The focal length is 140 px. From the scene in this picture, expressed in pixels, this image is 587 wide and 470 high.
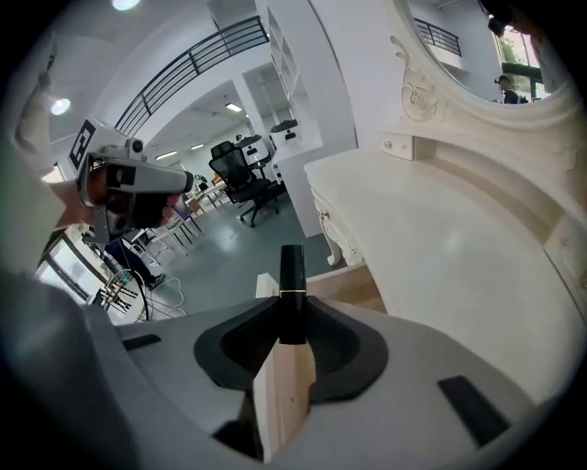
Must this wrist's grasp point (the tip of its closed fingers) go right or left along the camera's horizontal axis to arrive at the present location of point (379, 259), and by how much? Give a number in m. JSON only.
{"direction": "right", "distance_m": 0.117}

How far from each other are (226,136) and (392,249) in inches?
211.25

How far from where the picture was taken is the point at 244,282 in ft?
4.097

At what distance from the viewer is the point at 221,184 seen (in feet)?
10.460

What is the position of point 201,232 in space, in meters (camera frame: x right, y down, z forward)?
(-1.875, -0.007, 2.503)

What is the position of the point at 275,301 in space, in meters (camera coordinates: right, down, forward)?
(-0.014, 0.051, 0.097)

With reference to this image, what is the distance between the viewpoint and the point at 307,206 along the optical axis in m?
1.134

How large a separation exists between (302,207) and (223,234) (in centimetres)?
156.5

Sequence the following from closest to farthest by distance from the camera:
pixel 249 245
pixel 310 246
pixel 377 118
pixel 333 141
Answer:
1. pixel 377 118
2. pixel 333 141
3. pixel 310 246
4. pixel 249 245

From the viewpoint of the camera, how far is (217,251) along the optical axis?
1782mm

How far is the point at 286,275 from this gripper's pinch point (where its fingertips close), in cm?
1.9

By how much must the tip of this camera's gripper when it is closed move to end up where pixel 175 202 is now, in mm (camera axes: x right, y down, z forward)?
(-138, -90, 31)

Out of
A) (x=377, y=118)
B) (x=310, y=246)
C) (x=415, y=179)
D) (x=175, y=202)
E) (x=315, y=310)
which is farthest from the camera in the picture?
(x=310, y=246)

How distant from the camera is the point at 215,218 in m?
2.820

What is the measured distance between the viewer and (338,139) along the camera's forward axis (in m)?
0.829

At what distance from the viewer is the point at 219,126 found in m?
3.484

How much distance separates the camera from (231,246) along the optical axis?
176.1 cm

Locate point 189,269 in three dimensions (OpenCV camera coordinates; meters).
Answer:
(-1.522, 0.526, 1.708)

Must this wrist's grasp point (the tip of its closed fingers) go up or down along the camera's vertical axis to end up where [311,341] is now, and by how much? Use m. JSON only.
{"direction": "down", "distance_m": 0.033}

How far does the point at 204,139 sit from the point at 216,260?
4520mm

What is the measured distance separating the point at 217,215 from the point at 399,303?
3.359 m

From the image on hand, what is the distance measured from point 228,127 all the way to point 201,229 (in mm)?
3471

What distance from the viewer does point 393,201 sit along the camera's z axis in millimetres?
228

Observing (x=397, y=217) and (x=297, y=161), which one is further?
(x=297, y=161)

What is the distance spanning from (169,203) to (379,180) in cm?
40.2

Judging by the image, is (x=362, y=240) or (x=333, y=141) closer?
(x=362, y=240)

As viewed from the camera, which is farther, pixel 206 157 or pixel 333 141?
pixel 206 157
